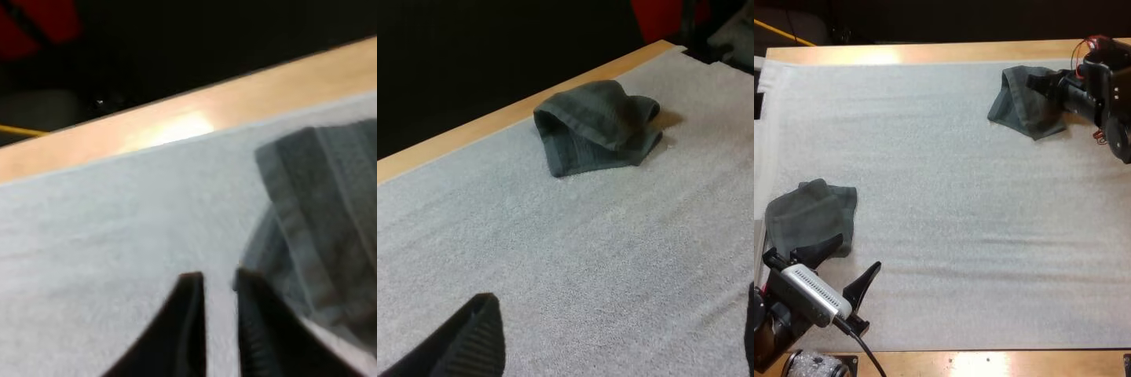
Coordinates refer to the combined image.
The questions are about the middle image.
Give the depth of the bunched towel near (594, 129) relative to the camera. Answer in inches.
About 24.6 in from the camera.

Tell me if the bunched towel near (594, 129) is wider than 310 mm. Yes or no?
no

